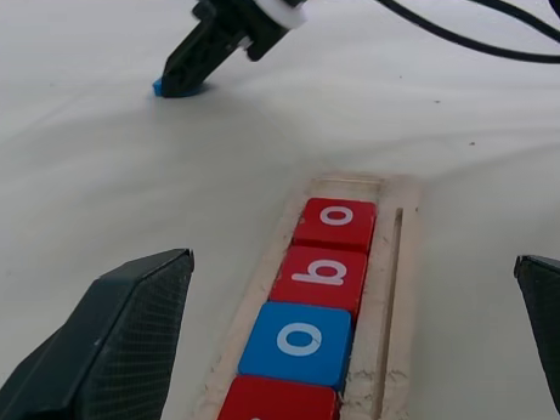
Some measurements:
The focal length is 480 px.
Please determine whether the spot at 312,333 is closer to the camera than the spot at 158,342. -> nope
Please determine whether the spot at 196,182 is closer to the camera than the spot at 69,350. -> nope
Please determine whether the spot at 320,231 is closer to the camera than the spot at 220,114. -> yep
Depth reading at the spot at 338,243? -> 18.7 cm
